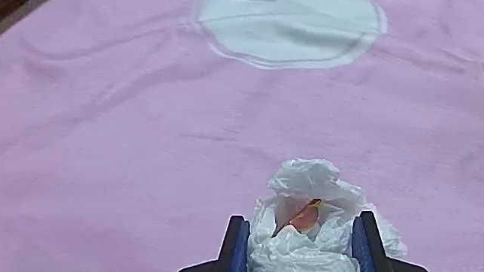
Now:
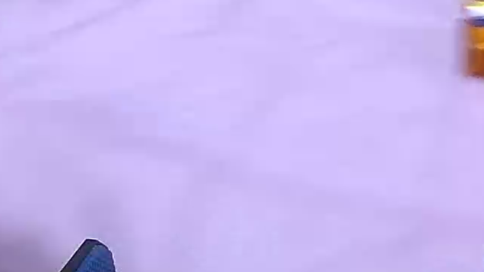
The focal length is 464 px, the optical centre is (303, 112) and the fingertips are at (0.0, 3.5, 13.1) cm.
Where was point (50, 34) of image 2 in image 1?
[44, 126]
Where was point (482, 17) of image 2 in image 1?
out of view
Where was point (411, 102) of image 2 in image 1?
[452, 229]
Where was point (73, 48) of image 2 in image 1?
[71, 148]
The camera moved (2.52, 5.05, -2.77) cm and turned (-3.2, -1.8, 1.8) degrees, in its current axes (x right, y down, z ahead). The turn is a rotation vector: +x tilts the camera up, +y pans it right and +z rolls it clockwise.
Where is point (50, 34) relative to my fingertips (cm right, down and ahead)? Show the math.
Match in image 1: (44, 126)
Lens distortion: too large to triangulate
Estimated depth ≈ 27.1 cm
Right of the camera ≈ -16.7 cm
Down from the camera ≈ -5.2 cm
From the fingertips = (right, down, depth) - fingertips = (-16.7, -5.2, 27.1) - (0.0, 3.5, 13.1) = (-16.7, -8.7, 14.0) cm
Between the fingers? no
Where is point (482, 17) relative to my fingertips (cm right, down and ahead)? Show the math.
Match in image 1: out of view, so can't triangulate
Estimated depth ≈ 25.8 cm
Right of the camera ≈ 10.6 cm
Down from the camera ≈ -5.7 cm
From the fingertips = (right, down, depth) - fingertips = (10.6, -5.7, 25.8) - (0.0, 3.5, 13.1) = (10.6, -9.2, 12.7) cm
Between the fingers? no
